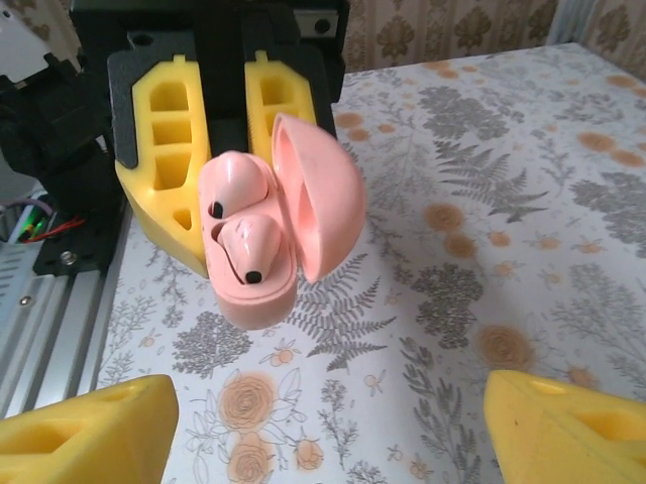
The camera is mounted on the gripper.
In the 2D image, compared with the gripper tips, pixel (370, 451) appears lower.
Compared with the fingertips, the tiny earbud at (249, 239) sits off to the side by 2 cm left.
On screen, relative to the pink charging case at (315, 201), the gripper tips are lower.
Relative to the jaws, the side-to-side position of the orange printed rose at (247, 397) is 6 cm left.
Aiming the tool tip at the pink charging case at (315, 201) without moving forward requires 0 cm left and 4 cm up.
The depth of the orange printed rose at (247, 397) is 28 cm.
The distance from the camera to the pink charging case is 8 cm.
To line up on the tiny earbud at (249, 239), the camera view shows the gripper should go up.
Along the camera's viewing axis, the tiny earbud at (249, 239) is 9 cm out.
